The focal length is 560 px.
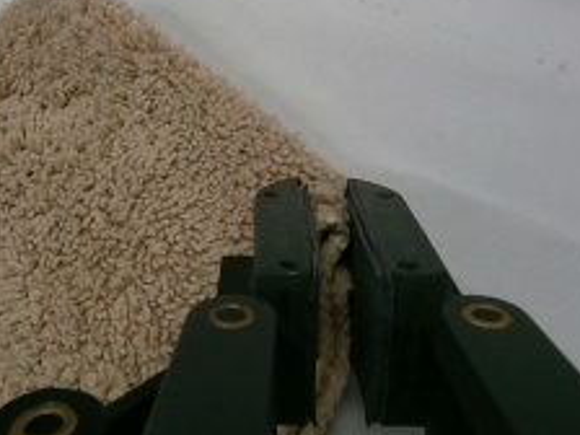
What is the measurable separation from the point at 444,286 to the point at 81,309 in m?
0.06

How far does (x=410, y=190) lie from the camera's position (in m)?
0.12

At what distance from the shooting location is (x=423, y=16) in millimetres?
139

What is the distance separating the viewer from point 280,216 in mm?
84

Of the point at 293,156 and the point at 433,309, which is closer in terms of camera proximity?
the point at 433,309

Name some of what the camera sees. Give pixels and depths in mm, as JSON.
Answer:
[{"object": "towel", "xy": [24, 306], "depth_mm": 97}]

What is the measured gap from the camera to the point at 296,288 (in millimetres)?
71

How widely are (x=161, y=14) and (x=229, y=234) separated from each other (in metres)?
0.09

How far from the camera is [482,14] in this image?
0.14m

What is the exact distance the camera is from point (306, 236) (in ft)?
0.26

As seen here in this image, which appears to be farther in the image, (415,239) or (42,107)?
(42,107)

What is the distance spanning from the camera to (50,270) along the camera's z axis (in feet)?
0.33

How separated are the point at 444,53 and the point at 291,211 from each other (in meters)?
0.07

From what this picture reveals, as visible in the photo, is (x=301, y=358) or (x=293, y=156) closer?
(x=301, y=358)

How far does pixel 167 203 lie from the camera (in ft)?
0.33

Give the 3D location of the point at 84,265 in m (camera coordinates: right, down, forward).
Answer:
(-0.036, 0.008, 0.098)

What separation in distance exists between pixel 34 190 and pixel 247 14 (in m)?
0.08

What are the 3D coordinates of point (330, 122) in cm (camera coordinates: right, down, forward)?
(0.9, -2.2, 13.2)
